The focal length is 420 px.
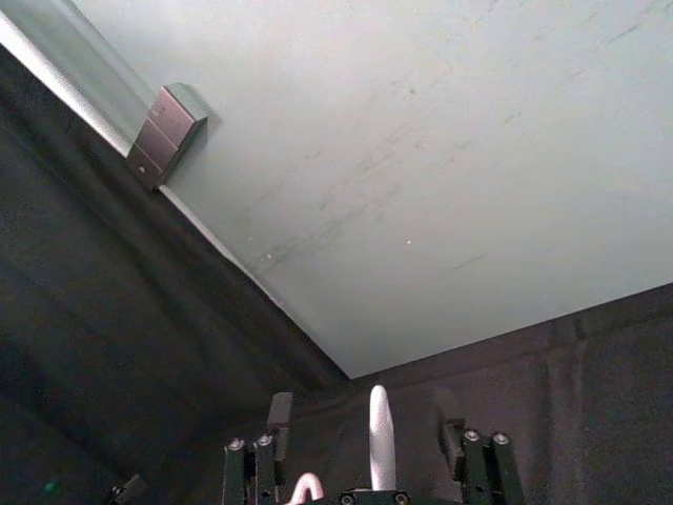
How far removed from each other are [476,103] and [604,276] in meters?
0.354

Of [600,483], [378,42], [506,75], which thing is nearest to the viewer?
[600,483]

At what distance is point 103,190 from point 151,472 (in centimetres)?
63.9

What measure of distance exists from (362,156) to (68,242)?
67.1 centimetres

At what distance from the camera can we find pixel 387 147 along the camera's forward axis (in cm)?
70.6

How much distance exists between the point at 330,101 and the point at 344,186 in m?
0.158

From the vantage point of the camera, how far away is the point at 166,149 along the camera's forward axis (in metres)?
0.874

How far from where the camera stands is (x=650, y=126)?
53.8 centimetres

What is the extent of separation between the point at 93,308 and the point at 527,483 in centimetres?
90.7

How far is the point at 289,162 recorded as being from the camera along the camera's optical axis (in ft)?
2.645

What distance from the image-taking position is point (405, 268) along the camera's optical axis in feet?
2.742

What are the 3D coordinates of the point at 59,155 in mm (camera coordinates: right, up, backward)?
(-621, 220, -921)

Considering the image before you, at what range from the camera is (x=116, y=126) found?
94.3 centimetres

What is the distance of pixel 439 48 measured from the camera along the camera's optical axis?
0.590 m

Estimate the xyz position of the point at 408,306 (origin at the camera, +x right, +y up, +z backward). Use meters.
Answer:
(0.155, -0.115, -0.888)

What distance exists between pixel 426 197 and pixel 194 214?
579 millimetres

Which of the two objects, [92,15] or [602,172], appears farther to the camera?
[92,15]

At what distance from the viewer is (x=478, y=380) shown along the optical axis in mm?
401

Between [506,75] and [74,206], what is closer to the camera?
[506,75]

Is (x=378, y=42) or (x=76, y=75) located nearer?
(x=378, y=42)

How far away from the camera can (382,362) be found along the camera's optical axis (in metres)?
1.026

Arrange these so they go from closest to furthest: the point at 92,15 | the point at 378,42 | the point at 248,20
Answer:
the point at 378,42
the point at 248,20
the point at 92,15

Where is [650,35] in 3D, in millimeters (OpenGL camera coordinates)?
(374, 259, -490)
